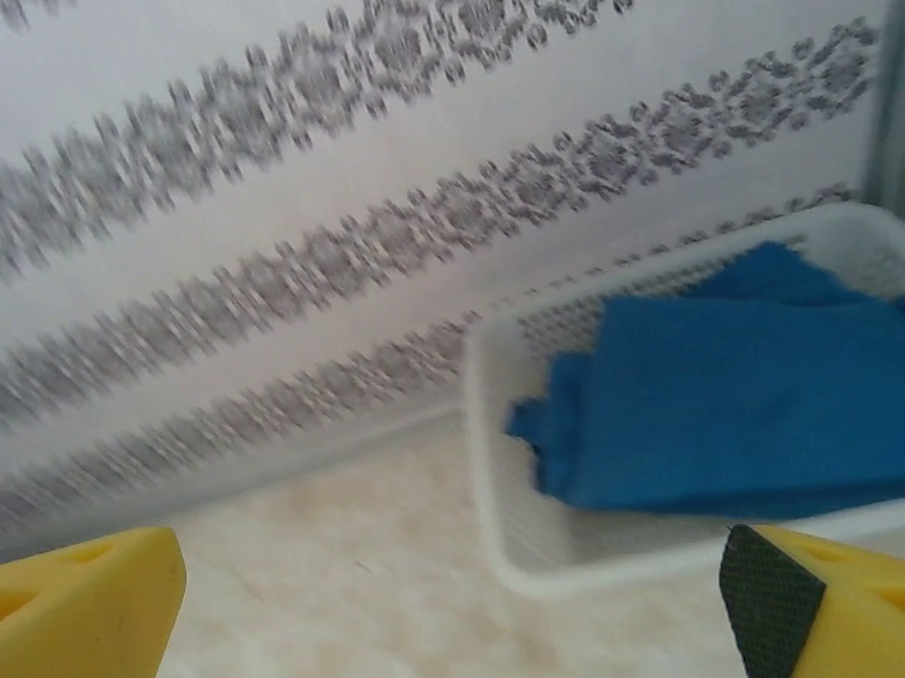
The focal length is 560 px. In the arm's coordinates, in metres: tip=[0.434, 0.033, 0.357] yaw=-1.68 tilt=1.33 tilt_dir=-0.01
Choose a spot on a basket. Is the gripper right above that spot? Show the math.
Basket: pixel (611, 547)
Spot straight below the gripper: below the picture
Offset right in the picture: about -0.004 m
Offset up in the picture: about 0.172 m
Picture right, in the arm's axes = (cos(yaw), sin(yaw)) = (cos(-1.68), sin(-1.68)) = (-0.109, -0.994)
Picture up, in the arm's axes = (-sin(yaw), cos(yaw)) = (0.994, -0.109)
Move = offset right * picture right + offset up * picture up = -0.004 * (-0.109, -0.994) + 0.172 * (0.994, -0.109) = (0.171, -0.015) m
New position = tip + move = (0.434, 0.033) + (0.171, -0.015) = (0.605, 0.018) m
Length of the move = sqrt(0.171^2 + (-0.015)^2) = 0.172 m
Lined up (within 0.02 m)? 0.172 >= 0.02, so no
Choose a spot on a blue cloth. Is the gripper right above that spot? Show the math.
Blue cloth: pixel (737, 399)
Spot straight below the gripper: below the picture
Offset right in the picture: about 0.103 m
Offset up in the picture: about 0.192 m
Picture right, in the arm's axes = (cos(yaw), sin(yaw)) = (cos(-1.68), sin(-1.68)) = (-0.109, -0.994)
Picture up, in the arm's axes = (-sin(yaw), cos(yaw)) = (0.994, -0.109)
Move = offset right * picture right + offset up * picture up = 0.103 * (-0.109, -0.994) + 0.192 * (0.994, -0.109) = (0.180, -0.123) m
New position = tip + move = (0.434, 0.033) + (0.180, -0.123) = (0.614, -0.090) m
Length of the move = sqrt(0.180^2 + (-0.123)^2) = 0.218 m
Lined up (within 0.02 m)? 0.218 >= 0.02, so no
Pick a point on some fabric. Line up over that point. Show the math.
Fabric: pixel (272, 201)
Spot straight below the gripper: below the picture
Offset right in the picture: about -0.171 m
Offset up in the picture: about 0.352 m
Picture right, in the arm's axes = (cos(yaw), sin(yaw)) = (cos(-1.68), sin(-1.68)) = (-0.109, -0.994)
Picture up, in the arm's axes = (-sin(yaw), cos(yaw)) = (0.994, -0.109)
Move = offset right * picture right + offset up * picture up = -0.171 * (-0.109, -0.994) + 0.352 * (0.994, -0.109) = (0.369, 0.132) m
New position = tip + move = (0.434, 0.033) + (0.369, 0.132) = (0.803, 0.165) m
Length of the move = sqrt(0.369^2 + 0.132^2) = 0.392 m
Lined up before the move (within 0.02 m)? 0.392 >= 0.02, so no
